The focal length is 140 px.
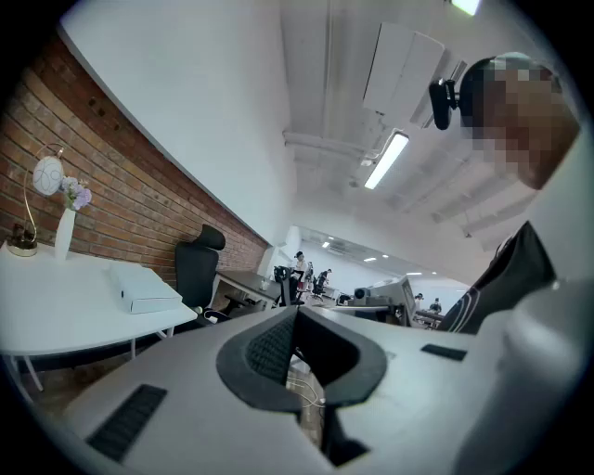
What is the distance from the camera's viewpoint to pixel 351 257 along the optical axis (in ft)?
17.657

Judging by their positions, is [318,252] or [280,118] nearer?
[280,118]

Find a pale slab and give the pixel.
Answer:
(144, 291)

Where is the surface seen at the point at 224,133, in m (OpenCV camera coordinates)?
(-0.566, -0.813, 0.860)

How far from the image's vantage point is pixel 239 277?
5.813ft

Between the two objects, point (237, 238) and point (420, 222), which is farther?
point (420, 222)

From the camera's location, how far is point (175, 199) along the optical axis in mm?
821

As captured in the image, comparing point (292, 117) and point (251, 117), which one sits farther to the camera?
point (292, 117)

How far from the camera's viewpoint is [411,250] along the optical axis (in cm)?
322.1

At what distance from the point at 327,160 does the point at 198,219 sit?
239.4cm

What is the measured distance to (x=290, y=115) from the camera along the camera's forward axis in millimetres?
1717

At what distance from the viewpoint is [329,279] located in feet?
17.479

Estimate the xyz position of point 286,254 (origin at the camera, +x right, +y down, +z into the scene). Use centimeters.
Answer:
(-40.0, 58.6, 495.5)

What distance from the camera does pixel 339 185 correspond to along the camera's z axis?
122.13 inches

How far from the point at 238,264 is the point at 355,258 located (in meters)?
4.603

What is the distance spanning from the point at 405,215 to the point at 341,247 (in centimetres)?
253.4

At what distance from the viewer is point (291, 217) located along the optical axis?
11.771ft

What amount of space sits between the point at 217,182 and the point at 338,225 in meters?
2.985
